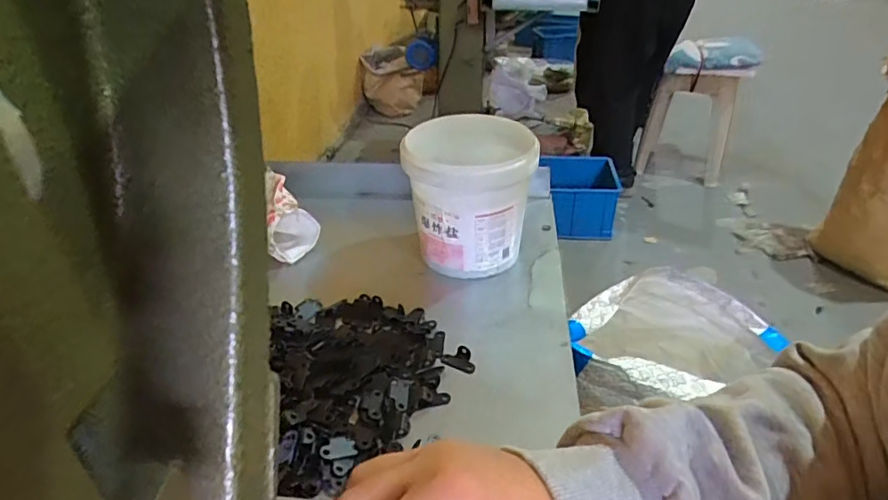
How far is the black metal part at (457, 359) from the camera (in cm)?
44.7
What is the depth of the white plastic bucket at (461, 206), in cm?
54.4
